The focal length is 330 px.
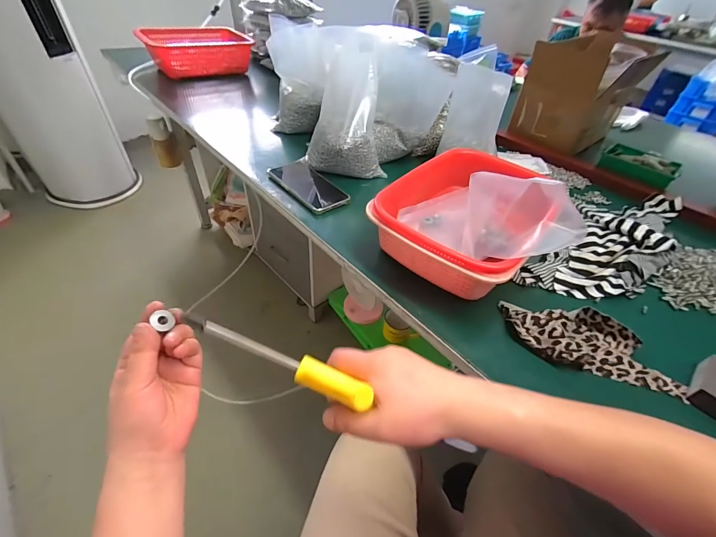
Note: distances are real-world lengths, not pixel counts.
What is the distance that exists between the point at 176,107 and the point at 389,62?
0.70 m

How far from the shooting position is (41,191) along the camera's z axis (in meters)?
1.65

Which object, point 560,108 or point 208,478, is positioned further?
point 208,478

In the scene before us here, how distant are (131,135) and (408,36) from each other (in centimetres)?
175.7

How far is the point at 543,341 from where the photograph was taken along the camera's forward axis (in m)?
0.39

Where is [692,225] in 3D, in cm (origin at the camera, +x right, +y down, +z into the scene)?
(64.9, -8.3, 62.4)

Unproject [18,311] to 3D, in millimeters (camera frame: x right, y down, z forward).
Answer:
(-1398, 174, 1408)

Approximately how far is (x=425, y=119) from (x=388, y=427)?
602mm

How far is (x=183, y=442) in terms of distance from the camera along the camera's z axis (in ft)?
0.94

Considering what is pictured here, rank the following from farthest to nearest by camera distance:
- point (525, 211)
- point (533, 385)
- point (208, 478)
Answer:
point (208, 478)
point (525, 211)
point (533, 385)

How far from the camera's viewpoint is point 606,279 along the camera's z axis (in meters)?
0.48

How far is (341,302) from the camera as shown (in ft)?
3.95

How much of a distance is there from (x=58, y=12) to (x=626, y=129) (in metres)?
2.10

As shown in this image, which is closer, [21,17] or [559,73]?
[559,73]

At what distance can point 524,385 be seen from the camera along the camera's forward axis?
35.9 centimetres

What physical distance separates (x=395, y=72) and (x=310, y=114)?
8.14 inches

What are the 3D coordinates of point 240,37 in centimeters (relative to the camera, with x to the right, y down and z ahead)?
(-39.6, -78.4, 112.2)

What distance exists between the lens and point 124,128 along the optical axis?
186.3 cm

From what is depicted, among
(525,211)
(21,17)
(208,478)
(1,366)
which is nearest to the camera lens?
(525,211)

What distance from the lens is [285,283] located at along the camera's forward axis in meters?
1.29

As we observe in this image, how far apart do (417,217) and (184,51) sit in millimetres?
1026

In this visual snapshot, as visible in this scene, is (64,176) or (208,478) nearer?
(208,478)

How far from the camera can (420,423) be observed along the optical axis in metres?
0.25
